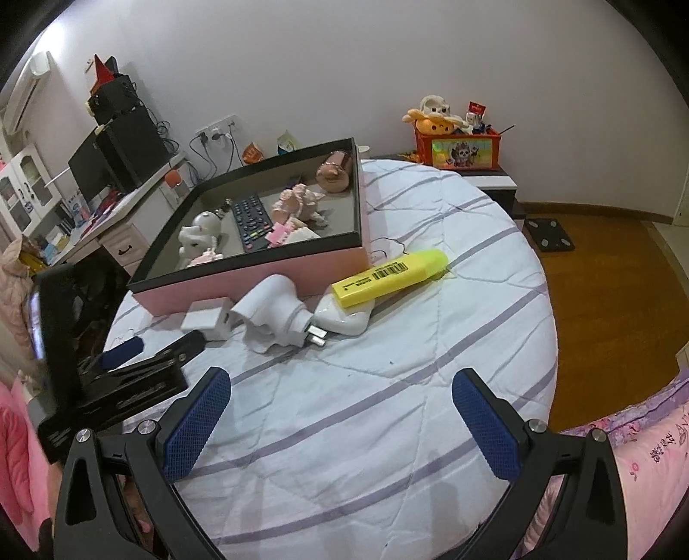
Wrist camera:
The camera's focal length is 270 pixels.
**Question:** I need to know: is the surface at (156, 338) nearer the camera than the surface at (383, 332) is?
(a) No (b) Yes
**Answer:** a

**Question:** Is it the case that the surface at (390, 217) lies farther from the camera than the surface at (367, 315)?
(a) No (b) Yes
**Answer:** b

**Question:** How much distance lies between the surface at (390, 217) and the surface at (367, 315), point to point?
(a) 13.4 cm (b) 24.7 cm
**Answer:** a

**Question:** Tell me the distance between the surface at (360, 100) and the surface at (147, 298).
(a) 219.9 cm (b) 109.7 cm (c) 54.7 cm (d) 440.8 cm
**Answer:** b

**Question:** Please determine whether the surface at (147, 298) is closer to the camera than the surface at (427, 184).
(a) No (b) Yes
**Answer:** b

**Question:** Would you say the surface at (360, 100) sits under 200 cm away from the camera?
(a) No (b) Yes
**Answer:** b

